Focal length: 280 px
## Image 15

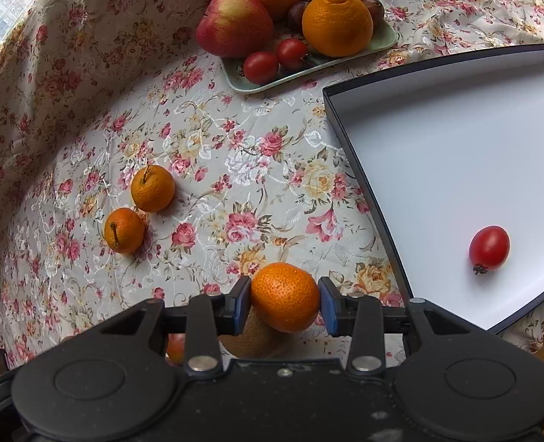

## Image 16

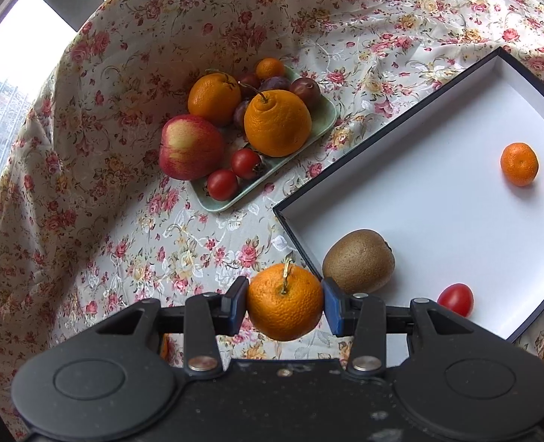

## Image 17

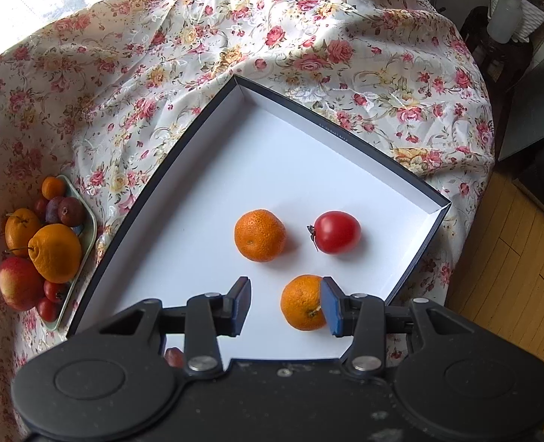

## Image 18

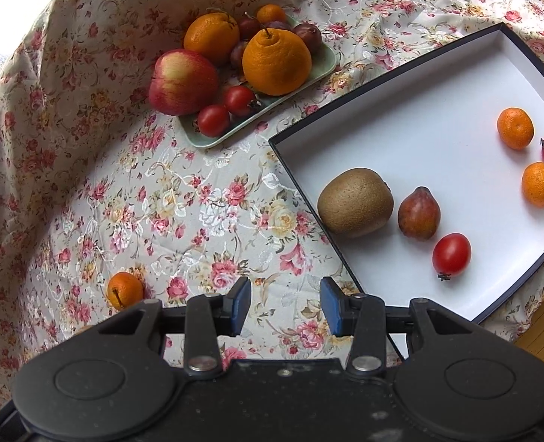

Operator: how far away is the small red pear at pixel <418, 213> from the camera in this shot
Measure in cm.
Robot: 19.2
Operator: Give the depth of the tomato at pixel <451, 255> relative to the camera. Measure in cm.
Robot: 18.0
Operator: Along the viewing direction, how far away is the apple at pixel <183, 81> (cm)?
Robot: 23.7
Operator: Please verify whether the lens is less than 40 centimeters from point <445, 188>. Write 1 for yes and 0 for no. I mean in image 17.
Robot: 1
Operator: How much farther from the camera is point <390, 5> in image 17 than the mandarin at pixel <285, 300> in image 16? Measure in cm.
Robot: 11.8
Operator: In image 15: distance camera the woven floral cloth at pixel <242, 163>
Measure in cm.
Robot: 24.1
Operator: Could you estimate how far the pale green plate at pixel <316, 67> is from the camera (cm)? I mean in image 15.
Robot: 23.3
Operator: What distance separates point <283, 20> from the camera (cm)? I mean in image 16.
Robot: 30.1
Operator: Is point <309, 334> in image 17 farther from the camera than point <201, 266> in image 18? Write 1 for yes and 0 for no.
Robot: 0
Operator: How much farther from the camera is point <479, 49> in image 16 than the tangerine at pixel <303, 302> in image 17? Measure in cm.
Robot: 3.1
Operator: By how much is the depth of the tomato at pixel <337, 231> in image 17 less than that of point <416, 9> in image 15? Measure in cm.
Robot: 3.3
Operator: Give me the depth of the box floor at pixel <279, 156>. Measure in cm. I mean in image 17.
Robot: 25.0
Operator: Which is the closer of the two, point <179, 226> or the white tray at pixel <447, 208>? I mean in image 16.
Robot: white tray at pixel <447, 208>
